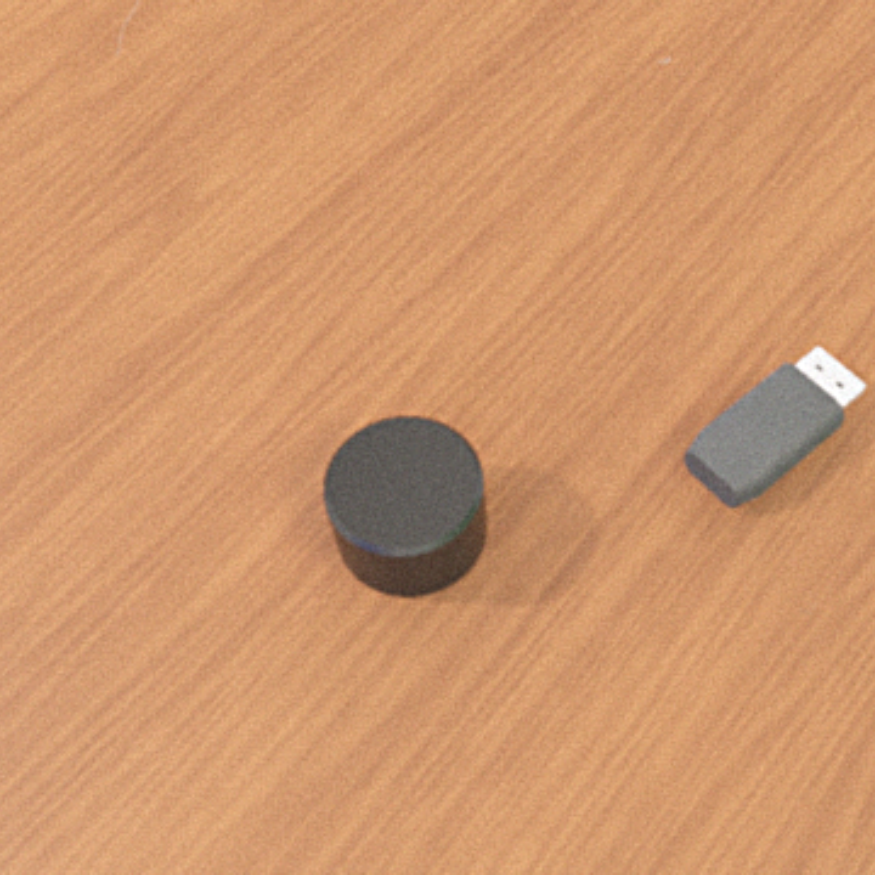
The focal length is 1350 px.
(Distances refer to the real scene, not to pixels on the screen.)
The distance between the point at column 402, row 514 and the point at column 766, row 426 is 8.1 cm.
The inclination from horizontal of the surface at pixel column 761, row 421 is 0 degrees.
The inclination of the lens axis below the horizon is 59 degrees.
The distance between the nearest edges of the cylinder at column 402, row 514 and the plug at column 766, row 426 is 4.4 cm.
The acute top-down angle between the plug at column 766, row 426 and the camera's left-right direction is 40 degrees.
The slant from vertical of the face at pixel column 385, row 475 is 90 degrees.
